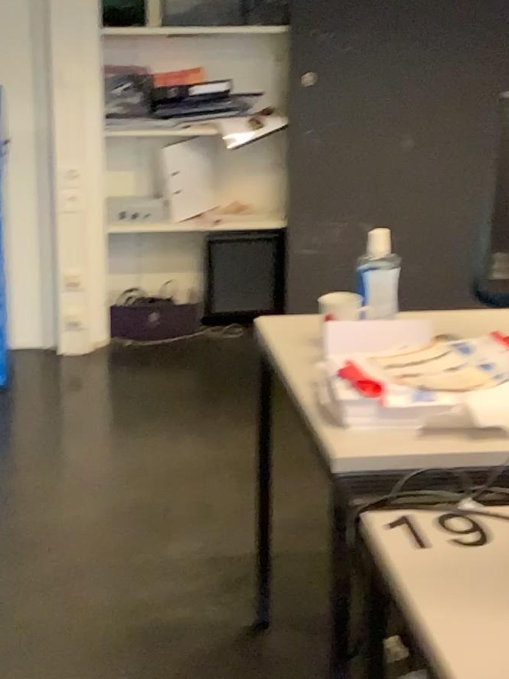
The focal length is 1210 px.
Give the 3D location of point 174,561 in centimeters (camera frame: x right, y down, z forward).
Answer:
(-21, 57, 315)

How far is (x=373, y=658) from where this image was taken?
197cm

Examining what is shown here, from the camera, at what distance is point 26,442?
12.8 ft

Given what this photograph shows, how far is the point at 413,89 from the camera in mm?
4803

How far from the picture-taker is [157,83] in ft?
15.6

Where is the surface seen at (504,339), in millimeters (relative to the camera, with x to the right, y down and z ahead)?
(465, -1, 2292)

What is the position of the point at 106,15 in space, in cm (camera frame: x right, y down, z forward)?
(-59, -129, 475)

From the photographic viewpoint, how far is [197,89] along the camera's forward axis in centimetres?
476

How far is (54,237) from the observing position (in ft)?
15.2

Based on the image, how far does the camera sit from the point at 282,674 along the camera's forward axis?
8.80 feet

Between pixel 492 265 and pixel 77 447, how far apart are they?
1.95 m

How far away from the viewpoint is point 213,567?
123 inches

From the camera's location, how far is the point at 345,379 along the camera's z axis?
214 centimetres
